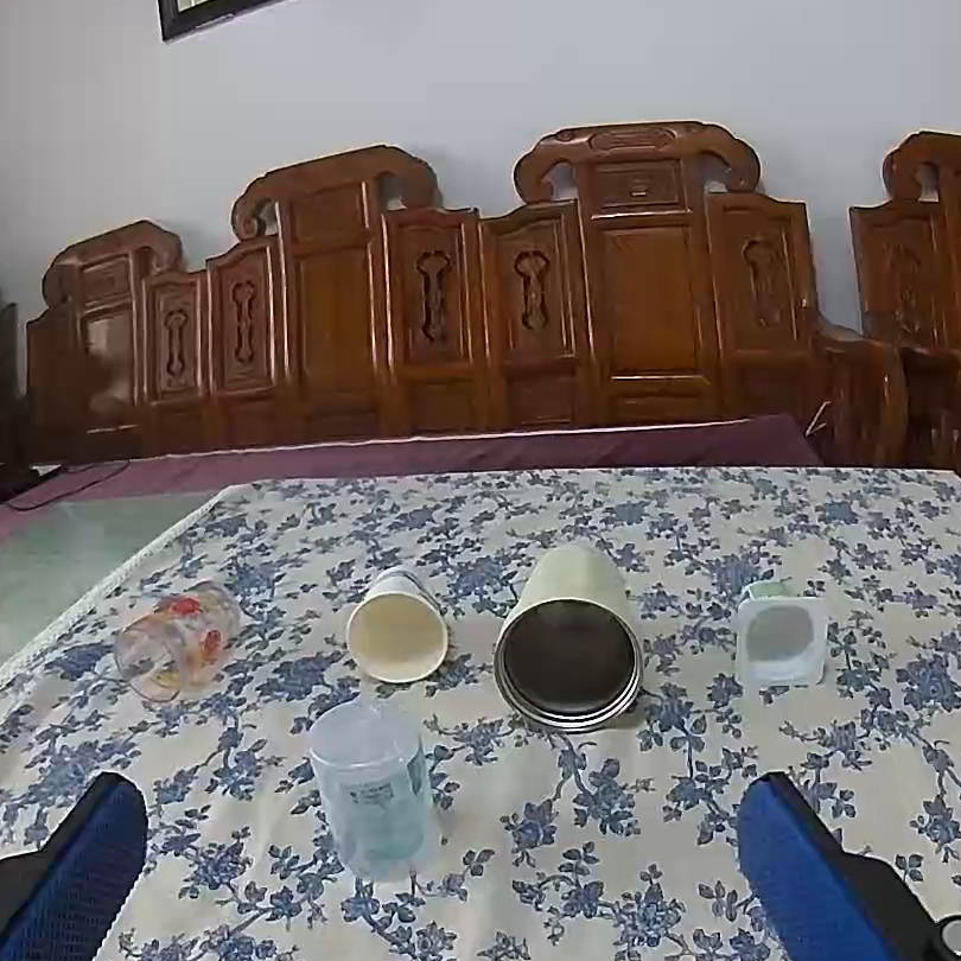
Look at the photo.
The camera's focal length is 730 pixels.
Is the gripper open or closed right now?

Open, with its fingers apart

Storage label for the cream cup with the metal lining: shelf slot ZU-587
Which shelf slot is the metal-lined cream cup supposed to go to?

It should go to shelf slot ZU-587.

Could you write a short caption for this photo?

Several cups and containers are spread out in front of a gripper, with carved wooden furniture behind them.

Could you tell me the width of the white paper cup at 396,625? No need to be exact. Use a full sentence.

The span of the white paper cup at 396,625 from edge to edge is 7 cm.

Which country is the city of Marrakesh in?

Marrakesh is in Morocco.

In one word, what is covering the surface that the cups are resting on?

Tablecloth

